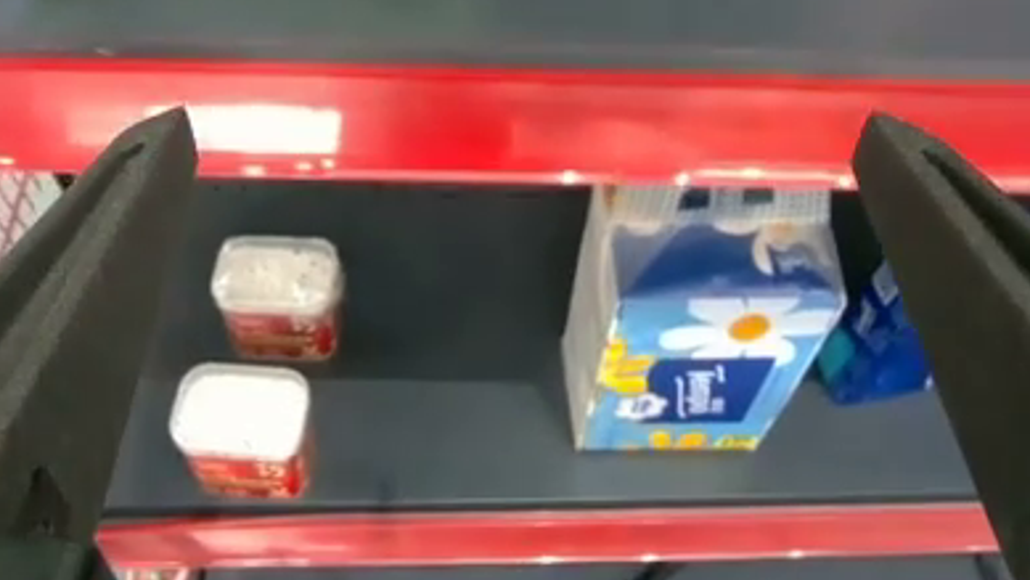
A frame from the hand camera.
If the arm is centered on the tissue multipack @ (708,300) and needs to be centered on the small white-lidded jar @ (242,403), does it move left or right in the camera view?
left
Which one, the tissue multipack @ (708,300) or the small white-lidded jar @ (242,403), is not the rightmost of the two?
the small white-lidded jar
